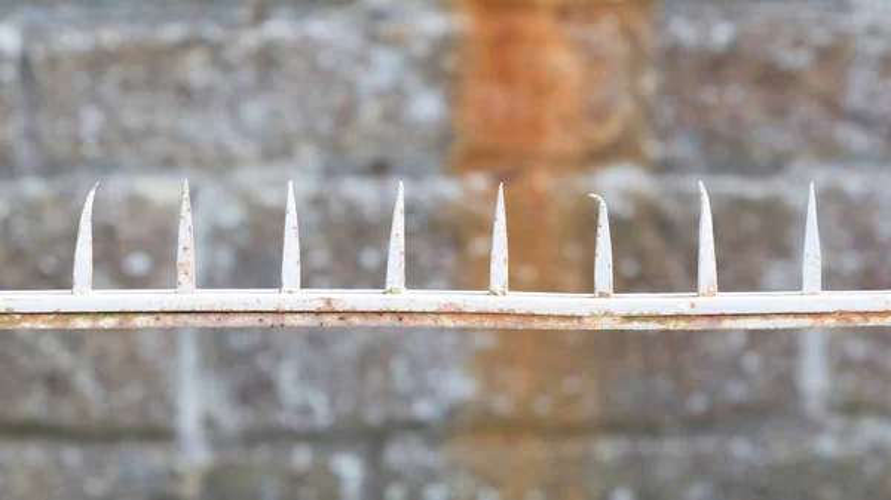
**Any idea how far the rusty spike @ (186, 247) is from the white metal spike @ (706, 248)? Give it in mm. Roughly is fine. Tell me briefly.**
They're about 229 millimeters apart.

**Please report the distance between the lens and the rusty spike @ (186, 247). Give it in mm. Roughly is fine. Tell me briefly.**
Somewhere near 672 millimeters.

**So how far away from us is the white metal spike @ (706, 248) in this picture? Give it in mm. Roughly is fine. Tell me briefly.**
Somewhere near 670 millimeters.

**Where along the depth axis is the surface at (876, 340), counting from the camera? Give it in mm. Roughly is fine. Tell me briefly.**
Around 1006 millimeters.

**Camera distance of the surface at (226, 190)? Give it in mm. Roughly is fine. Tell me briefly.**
It's about 1004 millimeters away.

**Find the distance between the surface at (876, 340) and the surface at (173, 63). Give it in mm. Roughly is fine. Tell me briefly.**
About 498 millimeters.

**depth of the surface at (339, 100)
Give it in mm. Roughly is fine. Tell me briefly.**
It's roughly 1000 millimeters from the lens.

